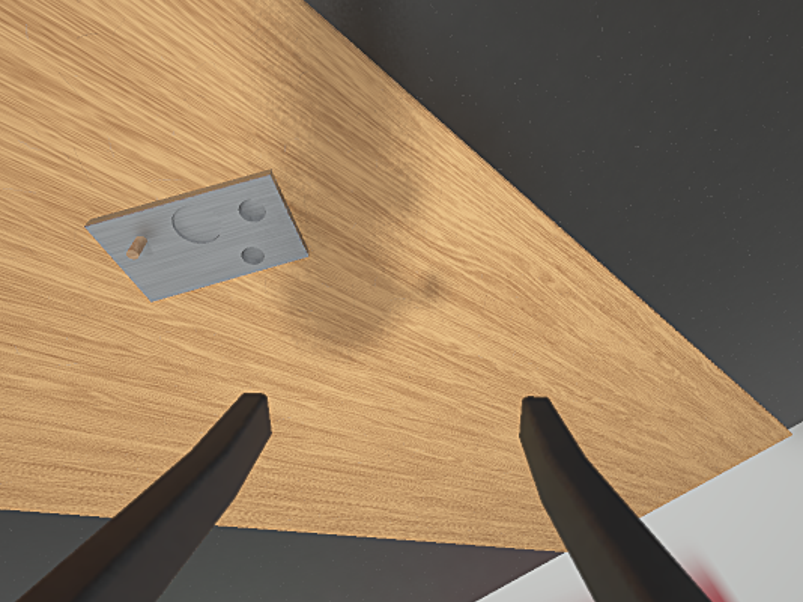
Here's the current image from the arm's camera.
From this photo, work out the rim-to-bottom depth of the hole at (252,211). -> about 1 cm
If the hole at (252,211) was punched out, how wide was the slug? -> about 2 cm
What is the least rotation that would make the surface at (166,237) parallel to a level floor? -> about 0 deg
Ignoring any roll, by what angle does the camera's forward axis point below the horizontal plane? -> about 47 deg
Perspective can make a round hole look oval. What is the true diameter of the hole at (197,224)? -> about 3 cm
